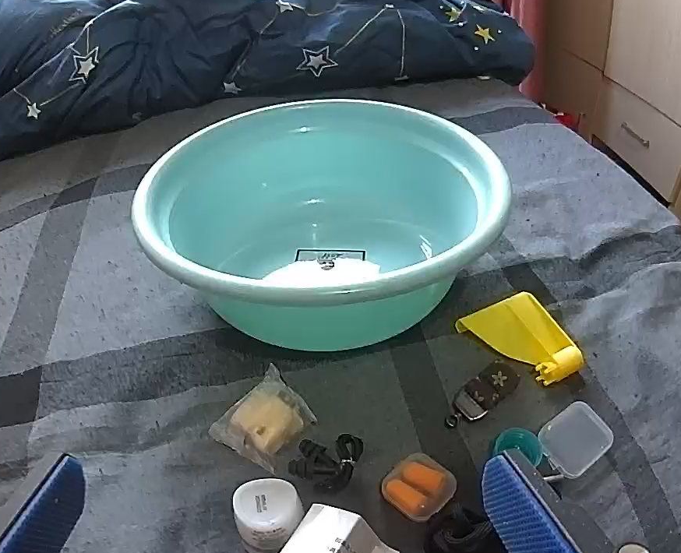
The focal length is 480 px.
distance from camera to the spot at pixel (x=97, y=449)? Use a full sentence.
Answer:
The distance between the lens and the spot at pixel (x=97, y=449) is 26.2 centimeters.
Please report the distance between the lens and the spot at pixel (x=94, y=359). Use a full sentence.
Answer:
From the look of it, the spot at pixel (x=94, y=359) is 31.9 centimeters from the camera.
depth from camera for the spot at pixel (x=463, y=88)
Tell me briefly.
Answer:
The spot at pixel (x=463, y=88) sits 69.2 centimeters from the camera.
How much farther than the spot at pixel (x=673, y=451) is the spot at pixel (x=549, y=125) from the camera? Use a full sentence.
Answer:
Taking the spot at pixel (x=673, y=451) as the reference, the spot at pixel (x=549, y=125) is farther away by 33.9 centimeters.
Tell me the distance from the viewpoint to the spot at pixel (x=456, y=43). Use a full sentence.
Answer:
The estimated depth of the spot at pixel (x=456, y=43) from the camera is 69.7 centimeters.
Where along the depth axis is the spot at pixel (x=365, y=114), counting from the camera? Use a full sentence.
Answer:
Relative to the camera, the spot at pixel (x=365, y=114) sits at a depth of 42.2 centimeters.
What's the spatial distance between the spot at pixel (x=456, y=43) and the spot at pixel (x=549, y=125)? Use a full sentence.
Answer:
Taking depth into account, the spot at pixel (x=456, y=43) and the spot at pixel (x=549, y=125) are 22.2 centimeters apart.
